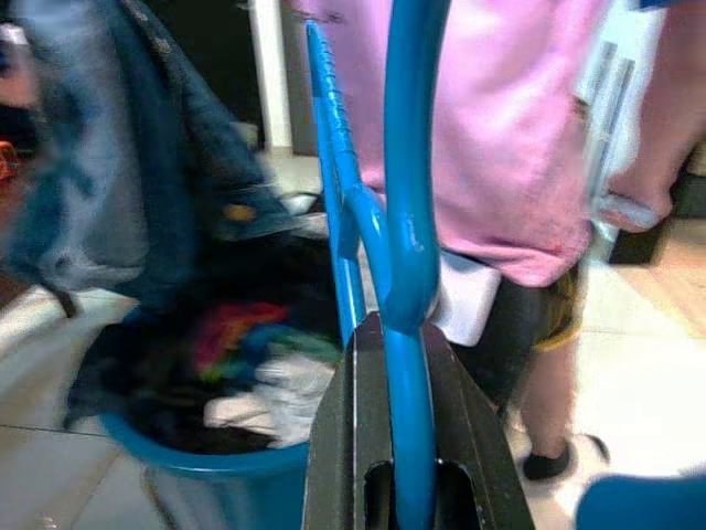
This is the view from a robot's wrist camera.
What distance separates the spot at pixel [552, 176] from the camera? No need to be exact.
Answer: 0.45 meters
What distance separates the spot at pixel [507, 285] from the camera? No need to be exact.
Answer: 0.48 meters
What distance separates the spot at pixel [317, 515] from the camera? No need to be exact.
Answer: 0.06 meters
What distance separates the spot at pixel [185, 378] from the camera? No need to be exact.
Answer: 0.41 meters
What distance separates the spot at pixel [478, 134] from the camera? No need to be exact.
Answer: 0.39 meters
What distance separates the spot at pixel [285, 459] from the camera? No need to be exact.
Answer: 0.35 meters
